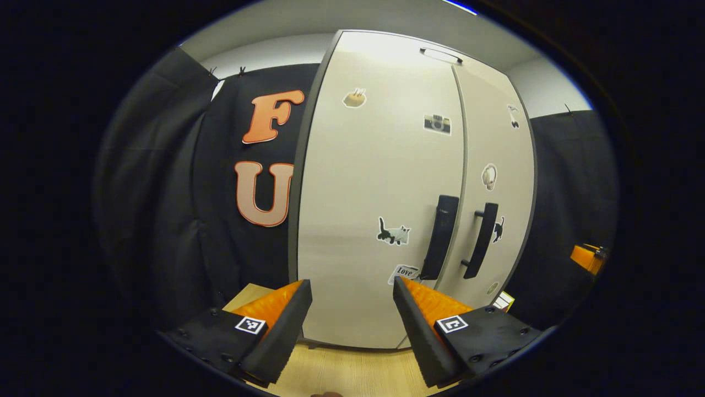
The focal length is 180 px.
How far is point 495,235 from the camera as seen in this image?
31.3cm

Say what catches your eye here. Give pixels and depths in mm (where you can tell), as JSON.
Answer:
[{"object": "pale wood-grain table", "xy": [352, 375]}, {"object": "shoe cabinet", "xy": [407, 192], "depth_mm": 310}]

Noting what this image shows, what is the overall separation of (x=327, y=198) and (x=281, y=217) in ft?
1.666

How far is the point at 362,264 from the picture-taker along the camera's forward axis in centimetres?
32.2

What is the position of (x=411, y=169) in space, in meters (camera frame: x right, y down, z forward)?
(0.112, -0.066, 0.307)

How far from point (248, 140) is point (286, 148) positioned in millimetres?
217

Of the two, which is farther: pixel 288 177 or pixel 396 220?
pixel 288 177

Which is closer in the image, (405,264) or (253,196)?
(405,264)

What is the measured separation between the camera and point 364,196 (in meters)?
0.309

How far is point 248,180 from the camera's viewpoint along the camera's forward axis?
704 millimetres

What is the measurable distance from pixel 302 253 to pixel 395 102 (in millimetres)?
385

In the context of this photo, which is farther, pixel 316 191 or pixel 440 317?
pixel 316 191

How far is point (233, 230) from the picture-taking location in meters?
0.746

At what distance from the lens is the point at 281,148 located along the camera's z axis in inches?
27.55

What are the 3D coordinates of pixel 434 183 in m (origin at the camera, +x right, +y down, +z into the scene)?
(0.160, -0.038, 0.310)

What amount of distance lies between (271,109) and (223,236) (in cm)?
78.4

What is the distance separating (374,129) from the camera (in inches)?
11.75

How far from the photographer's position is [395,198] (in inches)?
12.23
